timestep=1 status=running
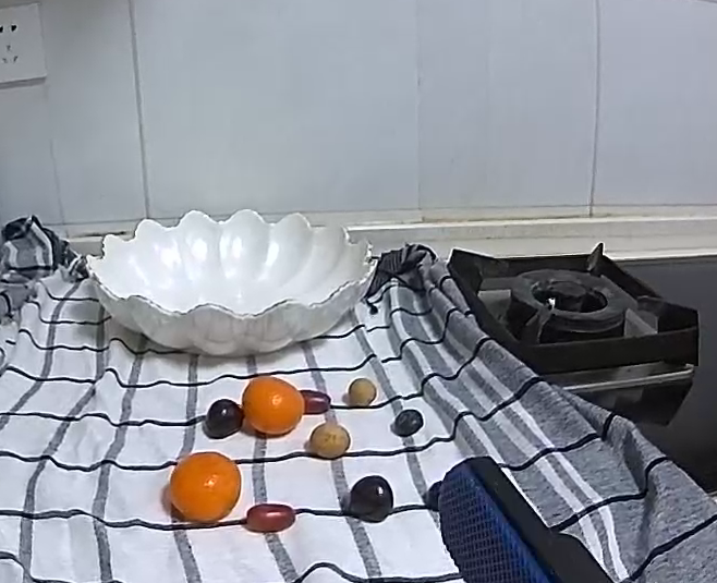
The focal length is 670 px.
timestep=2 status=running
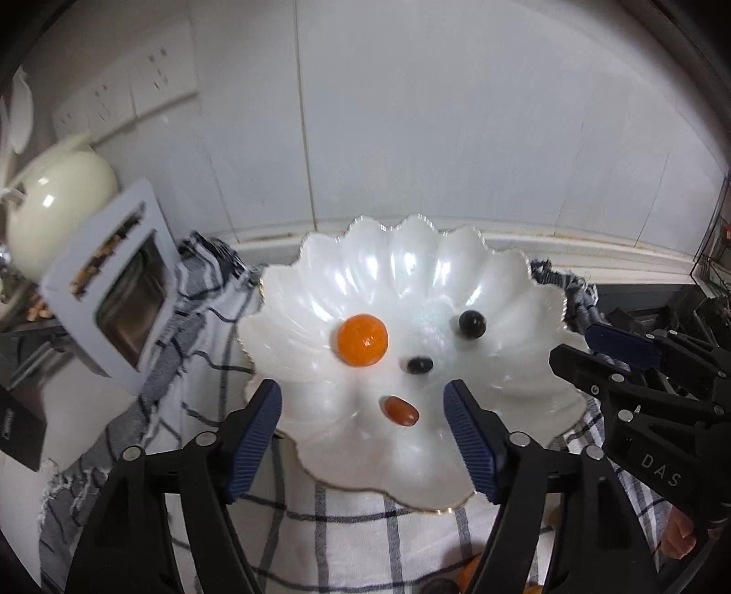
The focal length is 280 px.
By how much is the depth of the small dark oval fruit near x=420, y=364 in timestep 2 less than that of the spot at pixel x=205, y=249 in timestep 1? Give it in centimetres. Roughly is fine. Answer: 52 centimetres
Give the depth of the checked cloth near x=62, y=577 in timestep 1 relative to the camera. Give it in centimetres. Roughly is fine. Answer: 33 centimetres
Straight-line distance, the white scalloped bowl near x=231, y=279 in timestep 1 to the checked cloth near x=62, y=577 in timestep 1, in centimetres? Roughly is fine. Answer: 45 centimetres
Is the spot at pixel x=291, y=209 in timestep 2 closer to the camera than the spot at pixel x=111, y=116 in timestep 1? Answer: yes
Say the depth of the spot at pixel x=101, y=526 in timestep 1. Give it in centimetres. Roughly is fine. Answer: 36 centimetres
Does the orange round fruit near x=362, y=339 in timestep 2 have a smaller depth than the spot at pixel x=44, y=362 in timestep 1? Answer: yes
